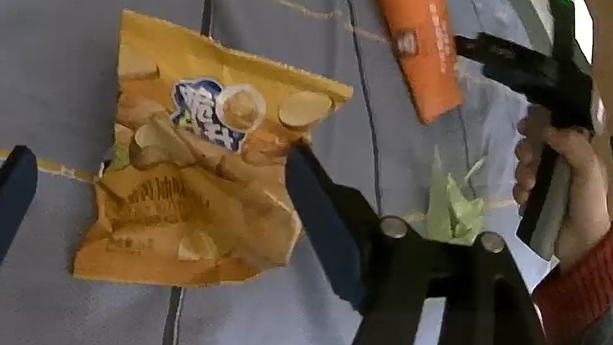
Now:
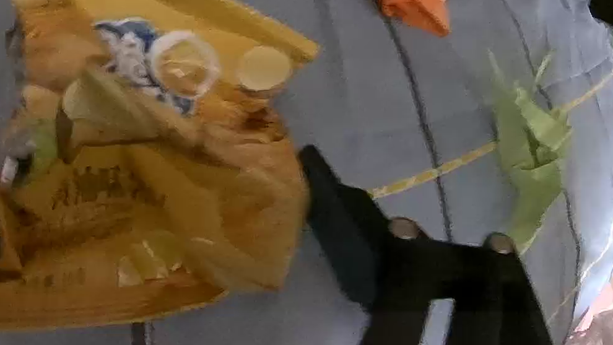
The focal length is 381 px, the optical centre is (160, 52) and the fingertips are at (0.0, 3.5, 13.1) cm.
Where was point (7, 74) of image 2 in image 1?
[113, 84]
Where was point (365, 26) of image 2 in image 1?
[353, 107]
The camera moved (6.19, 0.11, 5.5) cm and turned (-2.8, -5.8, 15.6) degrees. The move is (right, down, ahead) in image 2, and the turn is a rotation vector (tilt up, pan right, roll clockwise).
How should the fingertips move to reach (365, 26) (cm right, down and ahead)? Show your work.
Match in image 1: (353, 107)
Lens distortion: too large to triangulate
Estimated depth ≈ 17.9 cm
Right of the camera ≈ 10.8 cm
Down from the camera ≈ -1.3 cm
From the fingertips = (right, down, depth) - fingertips = (10.8, -1.3, 17.9) - (0.0, 3.5, 13.1) = (10.8, -4.8, 4.8) cm
If I closed now, would that point be between the fingertips? no
